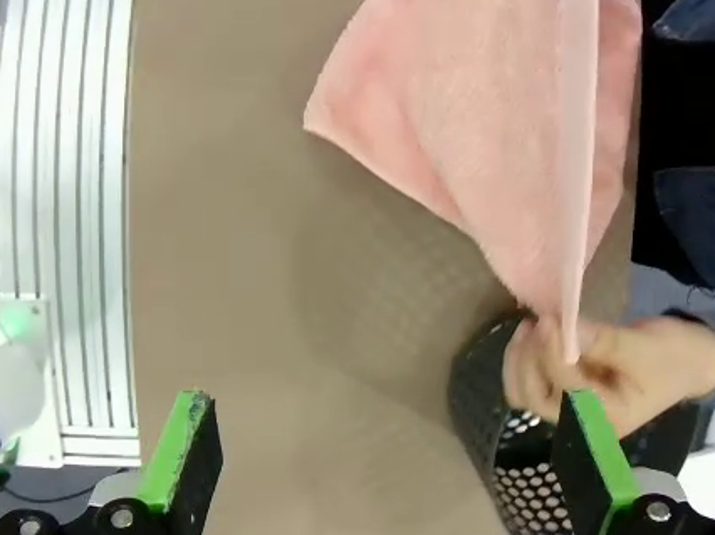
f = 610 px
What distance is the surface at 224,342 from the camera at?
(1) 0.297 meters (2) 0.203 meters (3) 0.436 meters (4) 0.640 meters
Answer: 4
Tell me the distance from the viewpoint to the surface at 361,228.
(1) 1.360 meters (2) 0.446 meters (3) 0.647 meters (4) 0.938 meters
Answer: 3
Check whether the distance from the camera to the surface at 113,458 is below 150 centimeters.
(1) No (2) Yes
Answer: 2
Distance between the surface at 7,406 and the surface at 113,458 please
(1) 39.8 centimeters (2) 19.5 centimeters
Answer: 2
